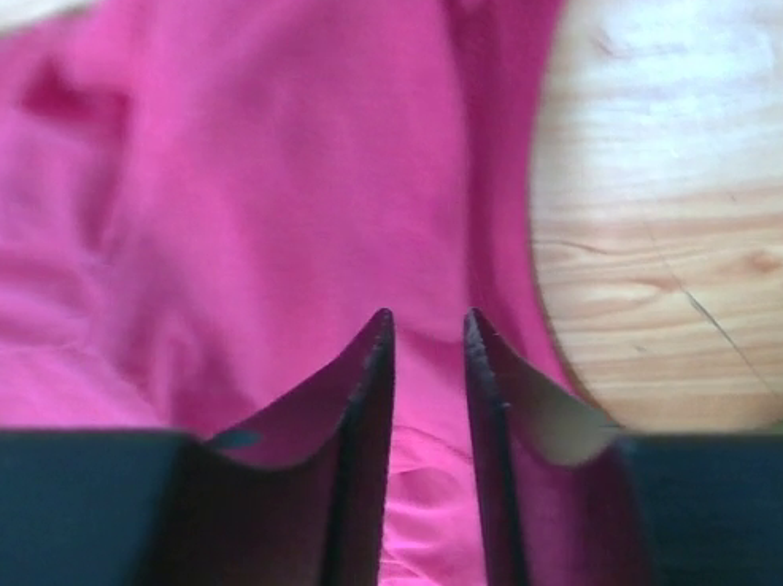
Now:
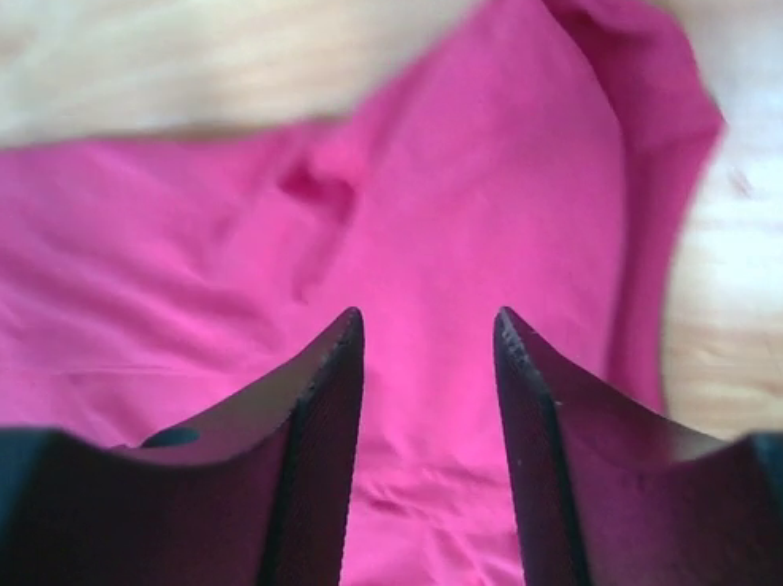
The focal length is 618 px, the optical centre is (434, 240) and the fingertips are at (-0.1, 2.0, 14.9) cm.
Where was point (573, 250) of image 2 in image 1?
[407, 148]
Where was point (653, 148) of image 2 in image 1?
[483, 1]
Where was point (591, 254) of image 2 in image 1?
[429, 150]
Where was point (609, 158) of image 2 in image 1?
[428, 19]
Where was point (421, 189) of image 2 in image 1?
[205, 90]
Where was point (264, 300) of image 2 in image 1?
[58, 255]
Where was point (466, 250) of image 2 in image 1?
[279, 164]
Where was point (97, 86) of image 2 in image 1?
out of view
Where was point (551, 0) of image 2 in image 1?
out of view
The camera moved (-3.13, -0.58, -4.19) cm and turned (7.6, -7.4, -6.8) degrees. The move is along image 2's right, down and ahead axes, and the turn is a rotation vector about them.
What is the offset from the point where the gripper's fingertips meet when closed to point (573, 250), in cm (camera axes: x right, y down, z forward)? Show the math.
Same point in image 1: (407, 148)
Lens distortion: small
Without the rotation = (407, 148) rotated by (-7.6, 7.4, 6.8) degrees = (493, 233)
Disparity in x = 493 - 573 = -80 px
Pixels from centre = 493 - 434 = 59 px
Depth = (focal length × move right - pixels from centre × move ahead) / disparity = (618 × (-3.13) - 59 × (-4.19)) / (-80) = (-1934.34 - (-247.21)) / (-80) = -1687.13 / (-80) = 21.1 cm
Right of the camera = (x - centre x) × depth / focal length = (573 - 434) × 21.1 / 618 = 4.7 cm
Down from the camera = (y - centre y) × depth / focal length = (250 - 240) × 21.1 / 618 = 0.3 cm
From the fingertips = (right, down, depth) - fingertips = (4.7, 0.3, 21.1) - (-0.1, 2.0, 14.9) = (4.8, -1.7, 6.2) cm
If I closed now, would that point be between the fingertips? no
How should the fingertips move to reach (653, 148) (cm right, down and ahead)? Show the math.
Same point in image 1: (483, 1)
Lens distortion: small
Without the rotation = (483, 1) rotated by (-7.6, 7.4, 6.8) degrees = (584, 99)
Disparity in x = 584 - 653 = -69 px
Pixels from centre = 584 - 434 = 150 px
Depth = (focal length × move right - pixels from centre × move ahead) / disparity = (618 × (-3.13) - 150 × (-4.19)) / (-69) = (-1934.34 - (-628.5)) / (-69) = -1305.84 / (-69) = 18.9 cm
Right of the camera = (x - centre x) × depth / focal length = (653 - 434) × 18.9 / 618 = 6.7 cm
Down from the camera = (y - centre y) × depth / focal length = (148 - 240) × 18.9 / 618 = -2.8 cm
From the fingertips = (right, down, depth) - fingertips = (6.7, -2.8, 18.9) - (-0.1, 2.0, 14.9) = (6.8, -4.8, 4.0) cm
If I closed now, would that point be between the fingertips? no
